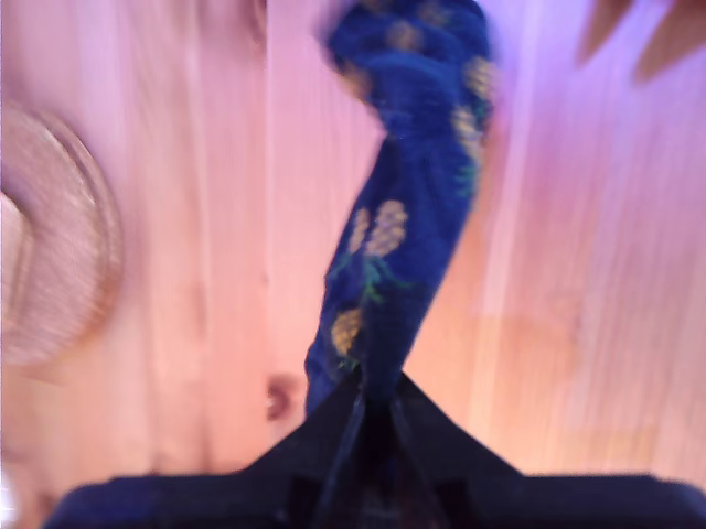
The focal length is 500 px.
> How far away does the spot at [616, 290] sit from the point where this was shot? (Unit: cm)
26 centimeters.
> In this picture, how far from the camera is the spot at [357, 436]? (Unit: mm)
101 millimeters.
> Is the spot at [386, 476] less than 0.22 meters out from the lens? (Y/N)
Y.
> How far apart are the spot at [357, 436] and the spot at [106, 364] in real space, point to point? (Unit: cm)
35 centimeters.
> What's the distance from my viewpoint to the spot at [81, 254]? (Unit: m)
0.33 meters.
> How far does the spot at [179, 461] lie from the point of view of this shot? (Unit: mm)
387 millimeters.
